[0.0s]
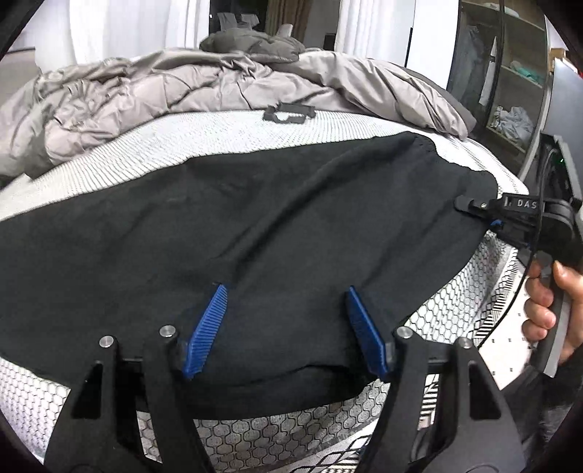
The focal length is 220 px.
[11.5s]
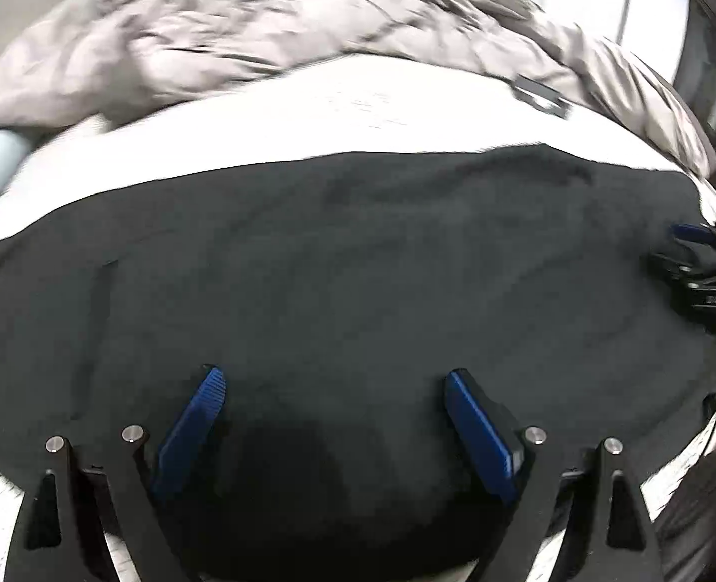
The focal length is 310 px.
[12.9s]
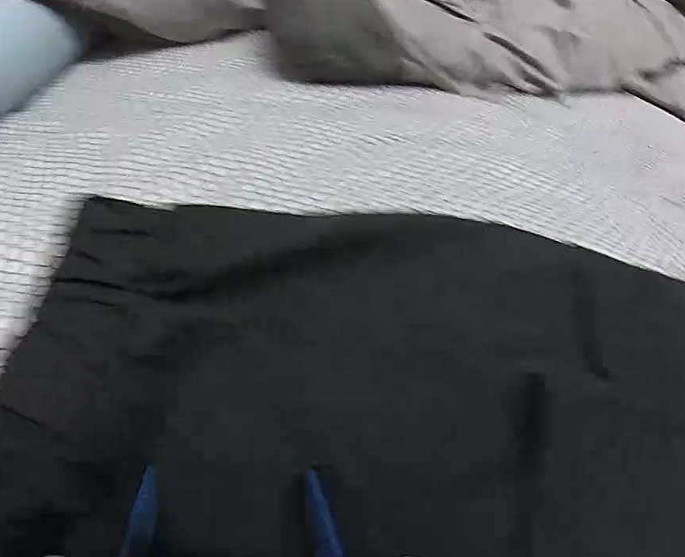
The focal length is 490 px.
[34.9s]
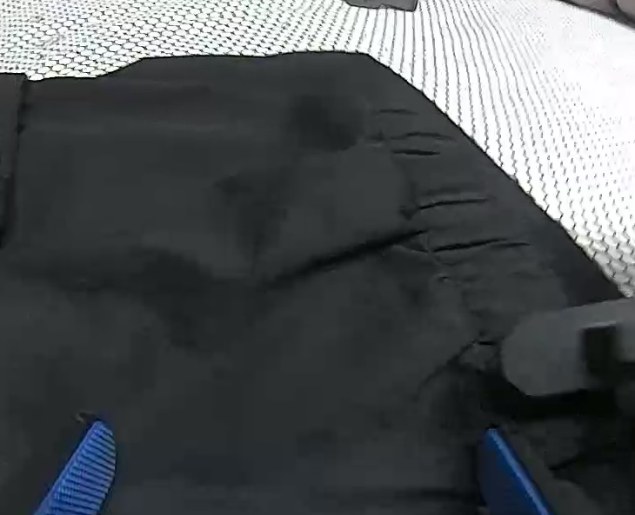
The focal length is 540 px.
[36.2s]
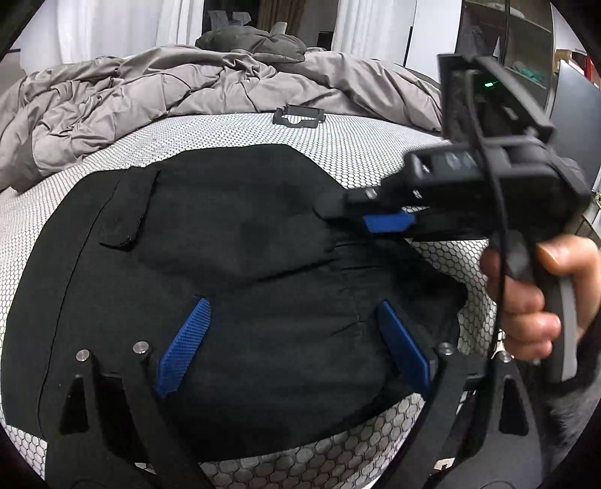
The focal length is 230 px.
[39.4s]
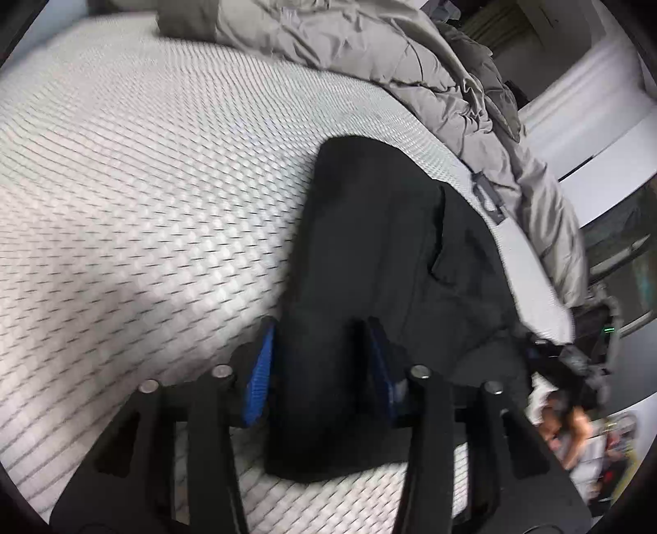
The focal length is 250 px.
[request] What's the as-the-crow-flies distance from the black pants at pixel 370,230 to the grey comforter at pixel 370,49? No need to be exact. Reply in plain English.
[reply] Best guess: 432 mm.
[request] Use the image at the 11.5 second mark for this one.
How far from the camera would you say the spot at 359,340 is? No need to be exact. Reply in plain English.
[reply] I'd say 126 mm.
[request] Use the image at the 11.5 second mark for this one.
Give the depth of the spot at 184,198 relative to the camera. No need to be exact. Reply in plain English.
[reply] Estimated at 179 mm.
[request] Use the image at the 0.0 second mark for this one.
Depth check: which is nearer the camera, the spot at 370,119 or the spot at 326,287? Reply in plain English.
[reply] the spot at 326,287
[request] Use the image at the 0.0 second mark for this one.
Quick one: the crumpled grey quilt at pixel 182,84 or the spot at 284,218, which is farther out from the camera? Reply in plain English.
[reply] the crumpled grey quilt at pixel 182,84
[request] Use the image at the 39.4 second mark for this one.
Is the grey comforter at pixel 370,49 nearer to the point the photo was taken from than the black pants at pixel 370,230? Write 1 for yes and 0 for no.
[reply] 0
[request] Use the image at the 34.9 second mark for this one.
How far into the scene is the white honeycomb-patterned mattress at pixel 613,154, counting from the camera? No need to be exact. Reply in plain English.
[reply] The white honeycomb-patterned mattress at pixel 613,154 sits about 341 mm away.
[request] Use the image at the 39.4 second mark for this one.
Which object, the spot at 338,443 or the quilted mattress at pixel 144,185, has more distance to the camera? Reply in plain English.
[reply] The quilted mattress at pixel 144,185, I'd say.
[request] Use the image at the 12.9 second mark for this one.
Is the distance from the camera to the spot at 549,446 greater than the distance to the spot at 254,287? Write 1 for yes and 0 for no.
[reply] 0
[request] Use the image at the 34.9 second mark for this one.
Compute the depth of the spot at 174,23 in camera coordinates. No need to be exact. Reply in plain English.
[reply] I'd estimate 391 mm.
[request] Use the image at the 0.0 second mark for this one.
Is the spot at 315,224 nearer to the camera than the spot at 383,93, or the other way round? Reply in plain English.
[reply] That would be the spot at 315,224.
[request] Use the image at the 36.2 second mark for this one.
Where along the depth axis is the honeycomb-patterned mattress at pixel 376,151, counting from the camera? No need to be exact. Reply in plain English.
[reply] Close to 404 mm.
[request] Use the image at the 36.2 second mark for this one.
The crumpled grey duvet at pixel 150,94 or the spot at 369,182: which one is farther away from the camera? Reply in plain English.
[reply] That would be the crumpled grey duvet at pixel 150,94.
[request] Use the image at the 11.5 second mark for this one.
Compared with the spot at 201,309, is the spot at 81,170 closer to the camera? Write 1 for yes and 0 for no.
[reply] 0
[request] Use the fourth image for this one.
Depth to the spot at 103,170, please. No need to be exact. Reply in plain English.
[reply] Approximately 209 mm.
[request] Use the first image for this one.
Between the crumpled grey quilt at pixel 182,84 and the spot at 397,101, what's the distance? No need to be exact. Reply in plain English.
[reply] Around 632 mm.
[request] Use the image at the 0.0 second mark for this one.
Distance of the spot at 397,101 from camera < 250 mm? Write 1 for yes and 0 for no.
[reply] 0
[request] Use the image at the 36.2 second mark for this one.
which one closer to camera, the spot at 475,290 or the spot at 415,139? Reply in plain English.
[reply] The spot at 475,290 is closest.
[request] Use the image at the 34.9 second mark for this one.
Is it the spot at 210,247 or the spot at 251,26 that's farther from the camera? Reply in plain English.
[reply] The spot at 251,26, I'd say.
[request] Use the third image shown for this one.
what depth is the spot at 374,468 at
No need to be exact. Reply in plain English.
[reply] It's about 140 mm away.
